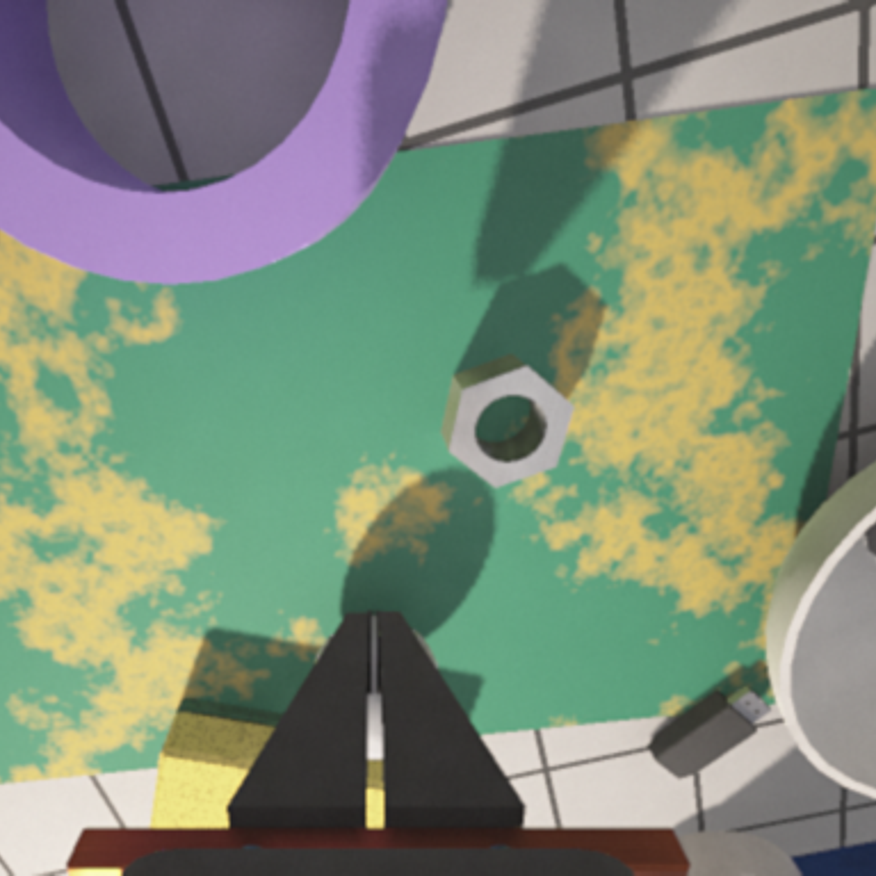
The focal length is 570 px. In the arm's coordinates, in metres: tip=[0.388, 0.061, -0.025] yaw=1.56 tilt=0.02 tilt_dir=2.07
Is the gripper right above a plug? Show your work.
Plug: at (708, 731)
Going straight down, the gripper lands at: (369, 521)
Offset right in the picture: about 0.125 m
Offset up in the picture: about -0.087 m
Picture right, in the arm's axes = (cos(yaw), sin(yaw)) = (cos(1.56), sin(1.56)) = (0.011, 1.000)
Picture up, in the arm's axes = (-sin(yaw), cos(yaw)) = (-1.000, 0.011)
Move = offset right * picture right + offset up * picture up = 0.125 * (0.011, 1.000) + (-0.087) * (-1.000, 0.011) = (0.088, 0.124) m
Target = tip + move = (0.388, 0.061) + (0.088, 0.124) = (0.476, 0.185) m
Distance to move = sqrt(0.088^2 + 0.124^2) = 0.152 m
Lined up (within 0.02 m)? 0.152 >= 0.02, so no
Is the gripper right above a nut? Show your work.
Nut: at (518, 448)
Going straight down, the gripper lands at: (369, 521)
Offset right in the picture: about 0.046 m
Offset up in the picture: about 0.029 m
Picture right, in the arm's axes = (cos(yaw), sin(yaw)) = (cos(1.56), sin(1.56)) = (0.011, 1.000)
Picture up, in the arm's axes = (-sin(yaw), cos(yaw)) = (-1.000, 0.011)
Move = offset right * picture right + offset up * picture up = 0.046 * (0.011, 1.000) + 0.029 * (-1.000, 0.011) = (-0.028, 0.046) m
Target = tip + move = (0.388, 0.061) + (-0.028, 0.046) = (0.360, 0.107) m
Distance to move = sqrt((-0.028)^2 + 0.046^2) = 0.054 m
Lined up (within 0.02 m)? 0.054 >= 0.02, so no
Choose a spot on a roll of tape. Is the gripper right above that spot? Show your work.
Roll of tape: at (19, 108)
Going straight down, the gripper lands at: (369, 521)
Offset right in the picture: about -0.071 m
Offset up in the picture: about 0.117 m
Picture right, in the arm's axes = (cos(yaw), sin(yaw)) = (cos(1.56), sin(1.56)) = (0.011, 1.000)
Picture up, in the arm's axes = (-sin(yaw), cos(yaw)) = (-1.000, 0.011)
Move = offset right * picture right + offset up * picture up = -0.071 * (0.011, 1.000) + 0.117 * (-1.000, 0.011) = (-0.118, -0.070) m
Target = tip + move = (0.388, 0.061) + (-0.118, -0.070) = (0.270, -0.009) m
Distance to move = sqrt((-0.118)^2 + (-0.070)^2) = 0.137 m
Lined up (within 0.02 m)? 0.137 >= 0.02, so no
